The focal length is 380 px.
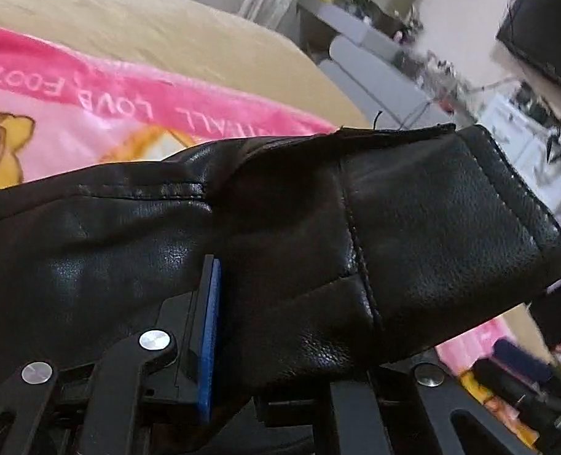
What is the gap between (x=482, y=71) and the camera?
1.79 metres

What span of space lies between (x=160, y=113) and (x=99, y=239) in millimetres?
437

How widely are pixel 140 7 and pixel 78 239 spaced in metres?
1.11

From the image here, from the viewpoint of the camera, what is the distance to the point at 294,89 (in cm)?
102.5

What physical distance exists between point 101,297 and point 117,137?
36.5 cm

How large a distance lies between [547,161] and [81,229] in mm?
1604

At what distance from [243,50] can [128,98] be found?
2.190ft

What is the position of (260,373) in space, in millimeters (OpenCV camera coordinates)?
(-3, 31, 77)

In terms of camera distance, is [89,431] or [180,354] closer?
[89,431]

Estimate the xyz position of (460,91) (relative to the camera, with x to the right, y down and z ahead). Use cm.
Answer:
(94.2, -65.2, 169.3)

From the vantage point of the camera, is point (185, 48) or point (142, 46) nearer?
point (142, 46)

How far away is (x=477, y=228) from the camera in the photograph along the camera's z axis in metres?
0.07

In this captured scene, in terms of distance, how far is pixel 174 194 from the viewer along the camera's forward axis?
0.586 ft

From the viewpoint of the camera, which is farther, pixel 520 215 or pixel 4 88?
pixel 4 88

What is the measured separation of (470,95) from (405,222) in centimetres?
198.2

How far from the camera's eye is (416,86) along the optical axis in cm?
198.2

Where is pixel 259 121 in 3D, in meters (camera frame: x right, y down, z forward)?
(-0.037, -0.195, 0.681)

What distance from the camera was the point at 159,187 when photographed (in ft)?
0.58

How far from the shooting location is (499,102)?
1.43 metres

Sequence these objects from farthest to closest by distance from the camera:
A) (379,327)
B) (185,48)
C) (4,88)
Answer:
(185,48) → (4,88) → (379,327)

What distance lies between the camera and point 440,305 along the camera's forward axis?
0.07m

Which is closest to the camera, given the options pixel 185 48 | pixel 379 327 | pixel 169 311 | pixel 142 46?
pixel 379 327

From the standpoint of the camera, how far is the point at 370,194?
92 mm
